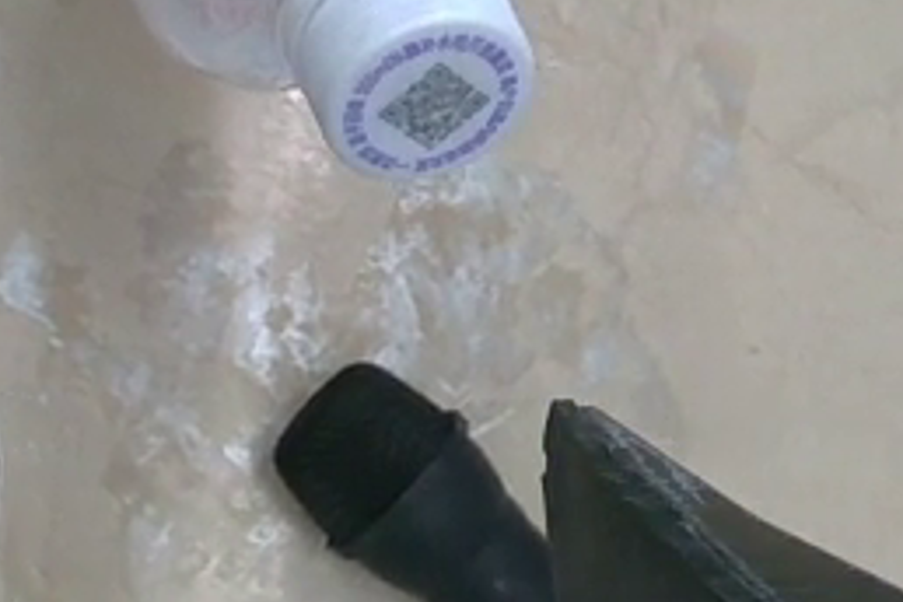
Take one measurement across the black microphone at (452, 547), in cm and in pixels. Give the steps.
Real span ≈ 3.8 cm
Edges: (414, 598), (503, 481)
Span in the image = √((503 − 414)² + (598 − 481)²) = 147 px
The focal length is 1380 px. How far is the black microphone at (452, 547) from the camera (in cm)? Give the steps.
Depth = focal length × real span ÷ span in the image = 1380 × 3.8 ÷ 147 = 35.7 cm
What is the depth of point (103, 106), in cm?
40.0
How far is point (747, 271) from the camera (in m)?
0.421
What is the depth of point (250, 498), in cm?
38.6
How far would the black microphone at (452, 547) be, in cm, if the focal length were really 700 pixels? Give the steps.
Depth = focal length × real span ÷ span in the image = 700 × 3.8 ÷ 147 = 18.1 cm
